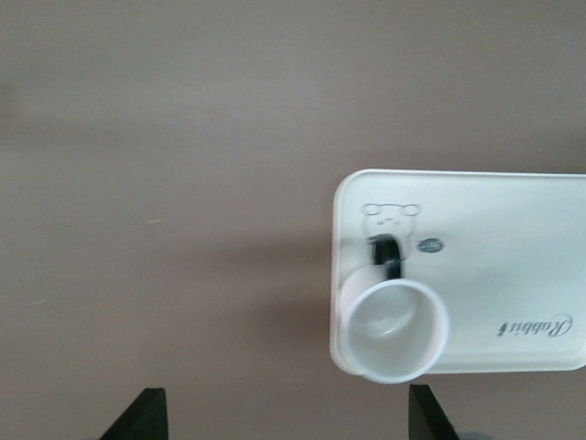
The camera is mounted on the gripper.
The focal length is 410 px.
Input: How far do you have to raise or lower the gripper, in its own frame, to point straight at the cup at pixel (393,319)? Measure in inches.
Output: down by 2 in
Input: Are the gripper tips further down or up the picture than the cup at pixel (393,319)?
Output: down
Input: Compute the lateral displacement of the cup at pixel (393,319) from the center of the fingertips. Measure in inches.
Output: right by 4 in
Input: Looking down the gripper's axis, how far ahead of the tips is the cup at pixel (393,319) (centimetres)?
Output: 28 cm
